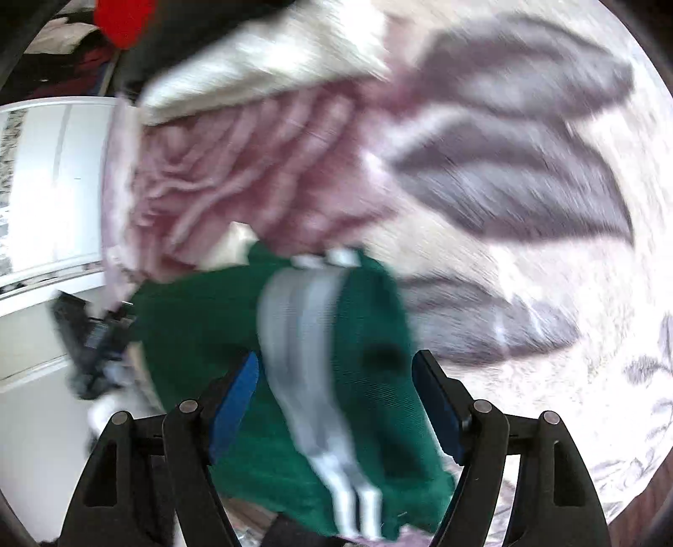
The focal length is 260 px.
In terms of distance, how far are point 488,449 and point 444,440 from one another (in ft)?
0.09

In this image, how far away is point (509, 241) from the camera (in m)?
0.13

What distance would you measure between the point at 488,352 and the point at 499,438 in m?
0.10

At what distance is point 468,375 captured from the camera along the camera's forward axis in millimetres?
153

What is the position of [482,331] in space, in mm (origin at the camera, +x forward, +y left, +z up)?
(144, -95, -32)

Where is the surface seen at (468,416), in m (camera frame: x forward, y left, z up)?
(0.069, -0.045, -0.045)

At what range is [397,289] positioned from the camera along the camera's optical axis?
0.17m

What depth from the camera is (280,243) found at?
20.6cm

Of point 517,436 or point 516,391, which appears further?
point 516,391

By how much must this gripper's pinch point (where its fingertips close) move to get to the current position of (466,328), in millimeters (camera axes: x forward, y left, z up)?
(20, -84, 7)

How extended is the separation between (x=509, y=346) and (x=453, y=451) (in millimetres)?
102

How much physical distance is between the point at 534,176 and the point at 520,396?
5.82 inches

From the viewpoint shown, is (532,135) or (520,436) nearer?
(520,436)

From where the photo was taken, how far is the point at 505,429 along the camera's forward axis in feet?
0.19

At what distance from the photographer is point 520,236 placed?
12.3 cm

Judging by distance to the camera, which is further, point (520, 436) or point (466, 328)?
point (466, 328)

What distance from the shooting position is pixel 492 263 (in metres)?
0.14

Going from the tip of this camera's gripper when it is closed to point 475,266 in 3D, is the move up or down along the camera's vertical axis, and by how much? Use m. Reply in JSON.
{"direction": "up", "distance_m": 0.046}

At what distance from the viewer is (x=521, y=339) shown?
0.13 meters

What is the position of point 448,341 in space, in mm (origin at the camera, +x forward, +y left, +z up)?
(157, -75, -39)

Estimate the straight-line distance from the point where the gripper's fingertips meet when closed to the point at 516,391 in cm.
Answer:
13.3

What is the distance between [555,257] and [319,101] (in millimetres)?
198

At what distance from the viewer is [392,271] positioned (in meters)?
0.17
